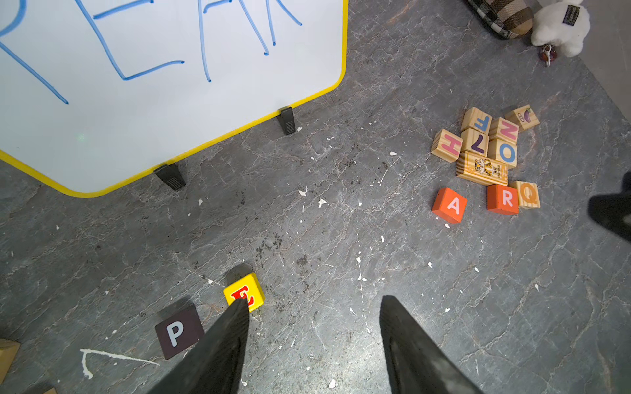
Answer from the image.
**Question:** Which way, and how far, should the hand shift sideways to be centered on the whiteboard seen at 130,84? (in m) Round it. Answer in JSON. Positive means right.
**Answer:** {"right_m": -0.14}

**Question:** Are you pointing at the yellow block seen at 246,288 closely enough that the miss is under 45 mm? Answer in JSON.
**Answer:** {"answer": false}

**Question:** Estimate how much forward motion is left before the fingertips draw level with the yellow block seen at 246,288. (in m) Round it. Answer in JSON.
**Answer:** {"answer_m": 0.08}

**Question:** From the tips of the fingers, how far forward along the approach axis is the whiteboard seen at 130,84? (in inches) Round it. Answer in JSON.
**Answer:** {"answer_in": 5}

